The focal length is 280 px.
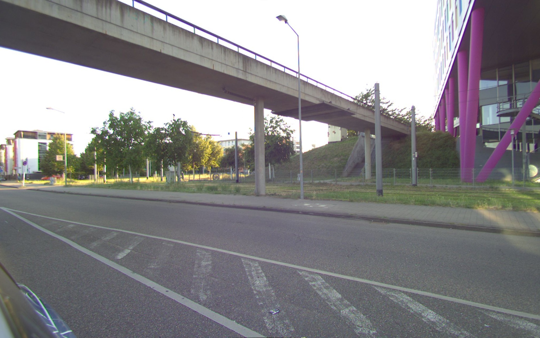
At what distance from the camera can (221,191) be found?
67.4 feet

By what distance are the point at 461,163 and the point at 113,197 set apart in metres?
28.9

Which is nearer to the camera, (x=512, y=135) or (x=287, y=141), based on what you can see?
(x=512, y=135)

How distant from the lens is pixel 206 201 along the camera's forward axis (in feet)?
47.9

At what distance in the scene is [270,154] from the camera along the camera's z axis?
34.1m

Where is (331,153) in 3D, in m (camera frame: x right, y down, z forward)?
(10.11, -2.11, 43.15)

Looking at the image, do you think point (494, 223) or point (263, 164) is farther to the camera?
point (263, 164)

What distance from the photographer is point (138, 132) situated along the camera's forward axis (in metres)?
27.3

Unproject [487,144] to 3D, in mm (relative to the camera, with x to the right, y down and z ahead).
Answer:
(24427, -2573, 30881)

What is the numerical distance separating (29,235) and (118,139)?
24.7 meters

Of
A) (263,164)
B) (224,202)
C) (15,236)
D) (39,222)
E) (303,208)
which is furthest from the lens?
(263,164)

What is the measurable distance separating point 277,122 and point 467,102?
728 inches

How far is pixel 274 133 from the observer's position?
3607cm

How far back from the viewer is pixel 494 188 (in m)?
18.5

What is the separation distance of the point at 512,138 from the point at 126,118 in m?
34.6

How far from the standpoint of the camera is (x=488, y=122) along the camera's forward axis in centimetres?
3394

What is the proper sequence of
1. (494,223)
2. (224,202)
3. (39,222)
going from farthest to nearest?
(224,202)
(39,222)
(494,223)

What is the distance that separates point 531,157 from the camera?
23.3 metres

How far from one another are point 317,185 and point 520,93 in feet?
73.1

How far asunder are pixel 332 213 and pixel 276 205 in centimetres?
294

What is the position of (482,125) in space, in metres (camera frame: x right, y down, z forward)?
(23.87, -4.59, 30.90)

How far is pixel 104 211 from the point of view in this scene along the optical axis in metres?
11.1

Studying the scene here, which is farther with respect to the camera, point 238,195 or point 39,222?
point 238,195
